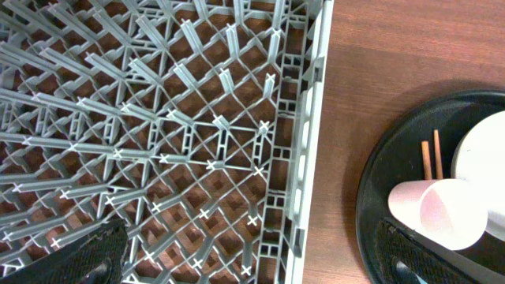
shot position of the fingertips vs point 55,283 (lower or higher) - Higher.
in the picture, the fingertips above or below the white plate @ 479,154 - Below.
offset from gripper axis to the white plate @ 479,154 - 32.8 centimeters right; 10.4 centimeters down.
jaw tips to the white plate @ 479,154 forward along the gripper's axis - 25.2 centimeters.
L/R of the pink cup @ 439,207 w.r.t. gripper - Right.
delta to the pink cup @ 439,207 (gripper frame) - 20.7 centimeters right; 11.7 centimeters down; 15.1 centimeters forward.
